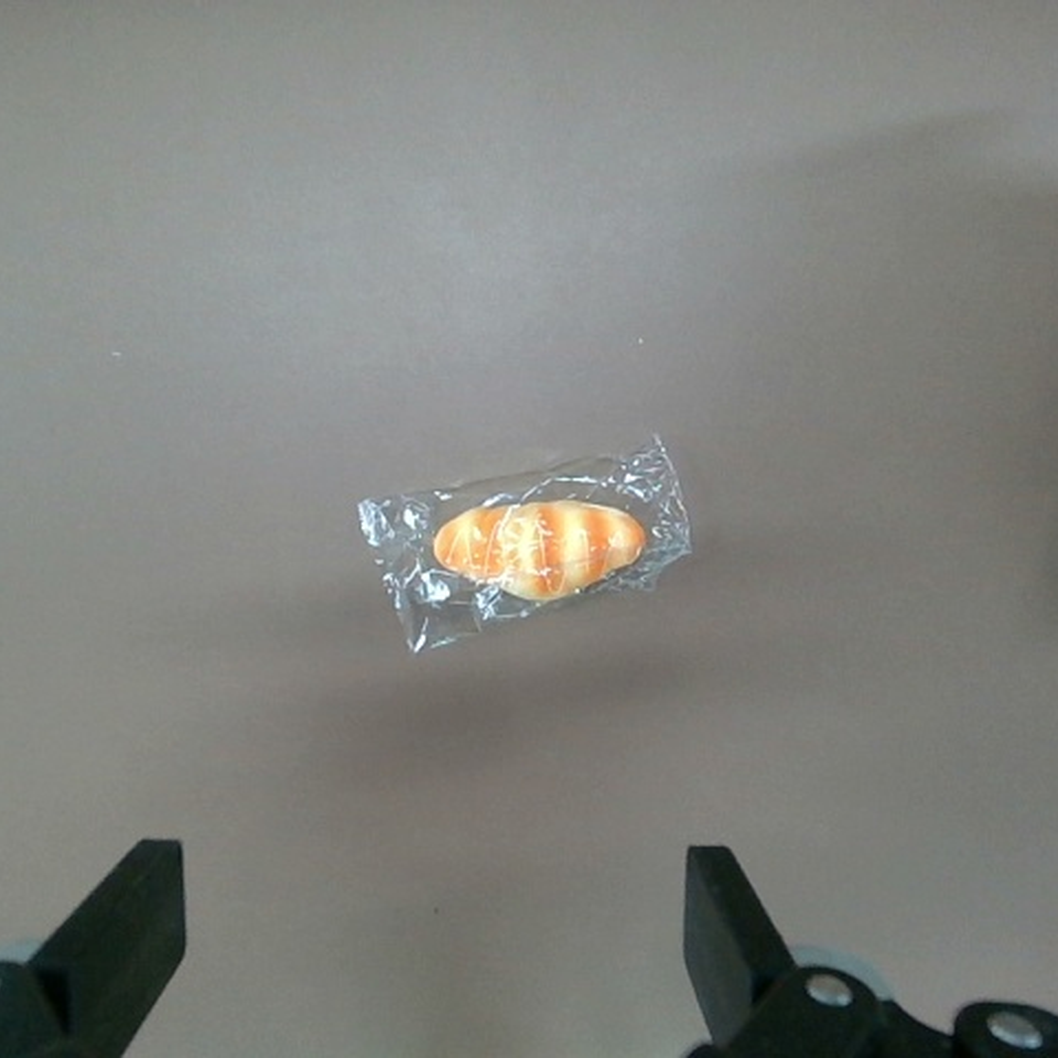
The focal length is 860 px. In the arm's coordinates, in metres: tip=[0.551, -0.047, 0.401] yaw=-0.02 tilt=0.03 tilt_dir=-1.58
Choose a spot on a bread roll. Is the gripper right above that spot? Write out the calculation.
Bread roll: at (534, 545)
Where the gripper would land: (468, 502)
Gap right in the image ≈ 0.040 m
Gap up in the image ≈ -0.024 m
Image right, in the arm's axes = (cos(yaw), sin(yaw)) = (cos(-0.02), sin(-0.02)) = (1.000, -0.020)
Image up, in the arm's axes = (-sin(yaw), cos(yaw)) = (0.020, 1.000)
Move = gap right × image right + gap up × image up = 0.040 × (1.000, -0.020) + (-0.024) × (0.020, 1.000) = (0.040, -0.025) m
New position = tip + move = (0.551, -0.047) + (0.040, -0.025) = (0.591, -0.072) m
Length of the move = √(0.040² + (-0.025)²) = 0.047 m
Lined up (within 0.02 m)? 0.047 ≥ 0.02, so no
